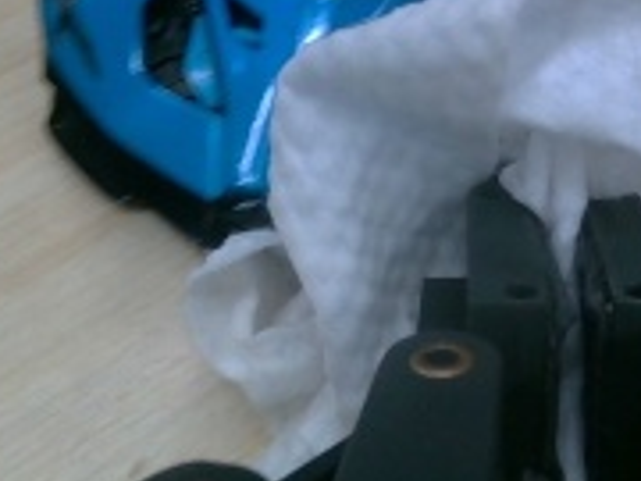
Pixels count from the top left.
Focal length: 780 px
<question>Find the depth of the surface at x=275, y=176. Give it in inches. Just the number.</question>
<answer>3.6</answer>
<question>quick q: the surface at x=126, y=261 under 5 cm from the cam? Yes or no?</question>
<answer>No</answer>
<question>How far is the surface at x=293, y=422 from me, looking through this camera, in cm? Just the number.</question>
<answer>9.5</answer>
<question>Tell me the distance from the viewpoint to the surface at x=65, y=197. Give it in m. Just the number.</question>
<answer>0.117</answer>
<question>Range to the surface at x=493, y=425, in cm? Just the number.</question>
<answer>5.7</answer>
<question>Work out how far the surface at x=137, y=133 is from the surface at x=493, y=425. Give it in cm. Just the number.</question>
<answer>6.3</answer>
